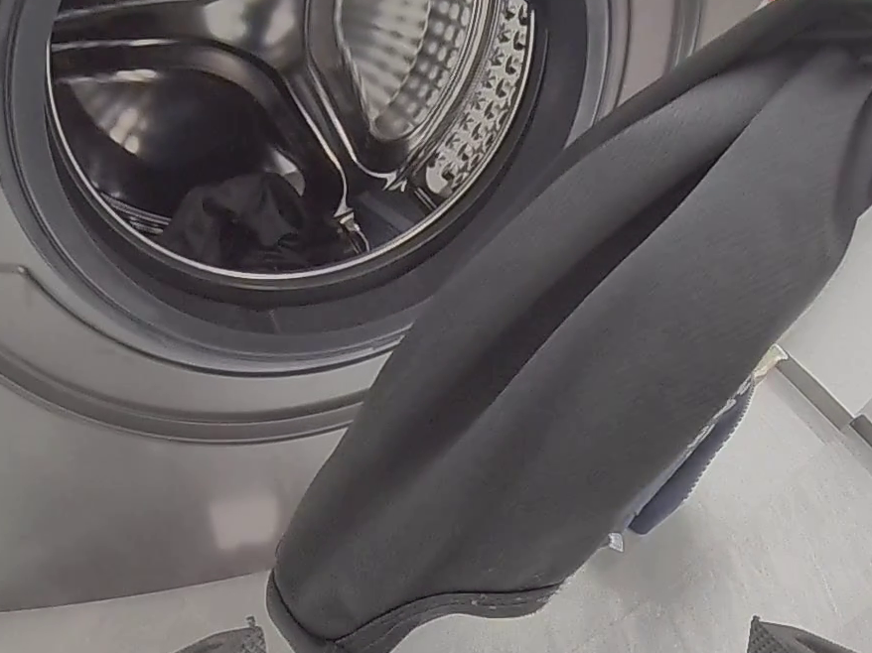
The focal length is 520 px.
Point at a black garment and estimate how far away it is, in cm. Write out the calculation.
Location: (552, 382)
Edge pixels: (493, 237), (703, 429)
Size in pixels = sqrt((703 - 493)^2 + (429 - 237)^2) = 285 px
True size: about 7.1 cm
Distance = focal length * true size / size in pixels = 520 * 7.1 / 285 = 13.0 cm
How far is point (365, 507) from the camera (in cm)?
13.6
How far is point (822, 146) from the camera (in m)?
0.115
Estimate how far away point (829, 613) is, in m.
0.951
